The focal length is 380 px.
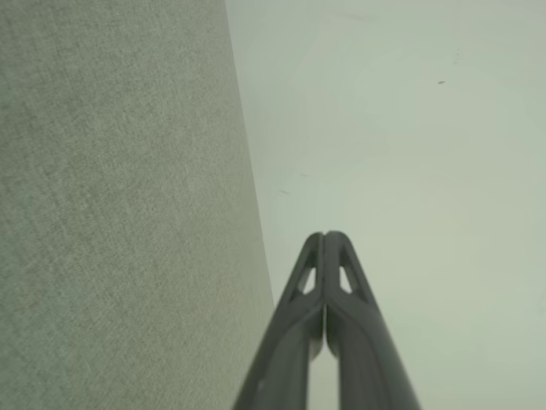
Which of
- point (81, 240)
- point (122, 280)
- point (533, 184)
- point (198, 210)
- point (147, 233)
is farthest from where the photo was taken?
point (533, 184)

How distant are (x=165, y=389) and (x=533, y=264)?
545 mm

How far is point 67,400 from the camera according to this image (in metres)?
0.176

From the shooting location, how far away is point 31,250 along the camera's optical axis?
16.1 centimetres

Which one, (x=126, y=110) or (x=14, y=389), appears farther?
(x=126, y=110)

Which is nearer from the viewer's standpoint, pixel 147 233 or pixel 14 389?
pixel 14 389

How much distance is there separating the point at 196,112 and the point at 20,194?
0.189 m

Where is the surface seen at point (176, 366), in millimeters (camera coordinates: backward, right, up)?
(-274, -69, -117)

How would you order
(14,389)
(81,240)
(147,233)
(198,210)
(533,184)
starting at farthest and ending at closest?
1. (533,184)
2. (198,210)
3. (147,233)
4. (81,240)
5. (14,389)

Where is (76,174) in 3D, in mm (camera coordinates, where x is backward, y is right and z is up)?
(-184, -89, 13)

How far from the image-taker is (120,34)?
222 mm

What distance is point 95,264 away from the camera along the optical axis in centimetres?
19.4

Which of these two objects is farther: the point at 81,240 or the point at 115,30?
the point at 115,30

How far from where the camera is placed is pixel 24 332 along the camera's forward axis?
157mm

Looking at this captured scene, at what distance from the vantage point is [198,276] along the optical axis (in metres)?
0.317

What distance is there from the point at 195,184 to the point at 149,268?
3.75 inches

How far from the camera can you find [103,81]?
20.6 cm

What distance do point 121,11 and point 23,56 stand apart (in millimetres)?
84

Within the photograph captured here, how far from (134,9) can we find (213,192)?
16.0cm

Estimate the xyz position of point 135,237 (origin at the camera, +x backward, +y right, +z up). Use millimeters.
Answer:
(-229, -79, -19)

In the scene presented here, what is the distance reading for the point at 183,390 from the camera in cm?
28.1

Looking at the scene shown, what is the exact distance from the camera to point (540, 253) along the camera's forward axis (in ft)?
1.695
